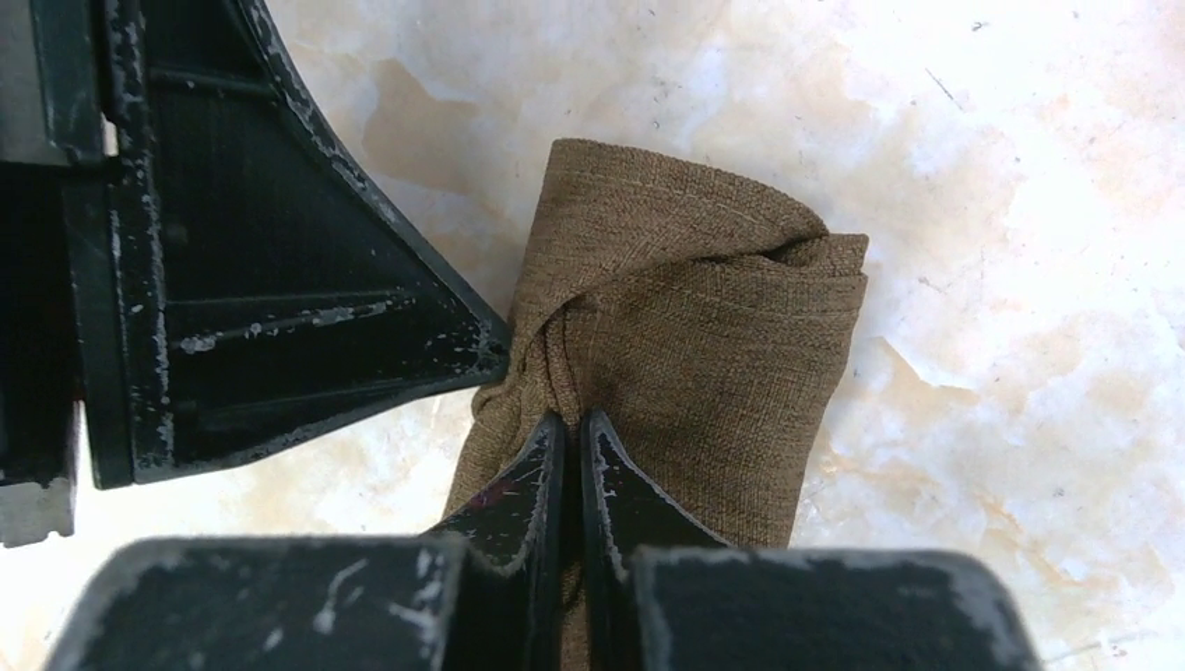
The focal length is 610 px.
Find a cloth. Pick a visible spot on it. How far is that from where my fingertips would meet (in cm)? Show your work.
Where the fingertips would meet: at (576, 423), depth ~ 14.9 cm
Cloth: at (689, 294), depth ~ 14.4 cm
Forward = object depth - fingertip depth = 14.4 - 14.9 = -0.5 cm
Right of the fingertips ~ 2.7 cm
Down from the fingertips ~ -3.1 cm
Straight-line distance = sqrt(forward**2 + right**2 + down**2) = sqrt((-0.5)**2 + 2.7**2 + (-3.1)**2) = 4.1 cm
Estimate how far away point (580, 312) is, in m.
0.15
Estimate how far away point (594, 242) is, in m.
0.14
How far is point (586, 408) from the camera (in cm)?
14.4
